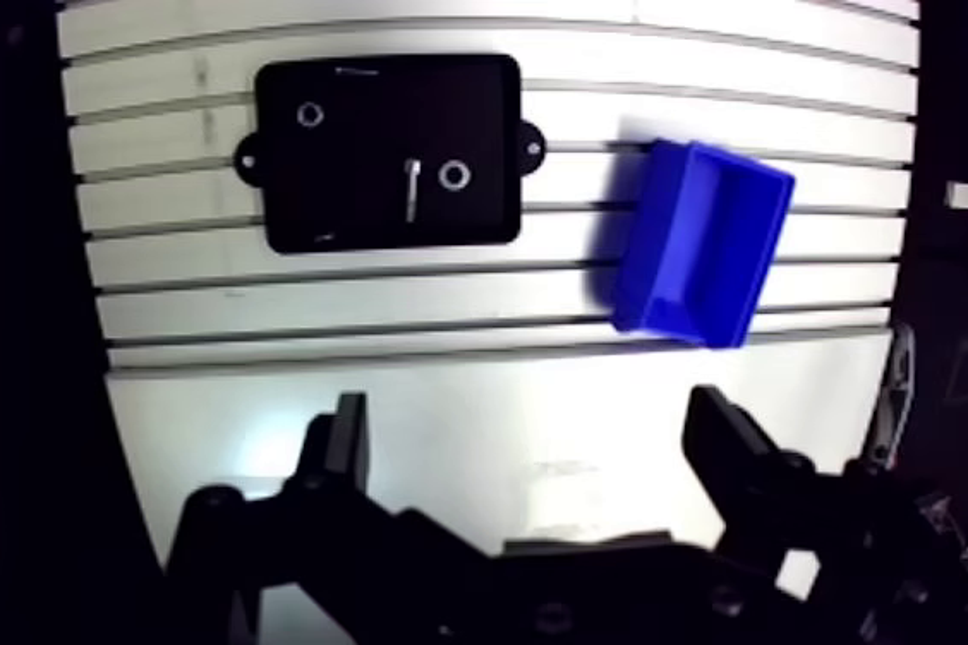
In the real world, the longest dimension of the black tray is about 24 centimetres.
For the black tray, the width is 15 centimetres.
The distance of the slim silver bolt at (411, 187) from the blue bin at (701, 242) is about 26 centimetres.
The slim silver bolt lies at roughly 50 centimetres from the camera.
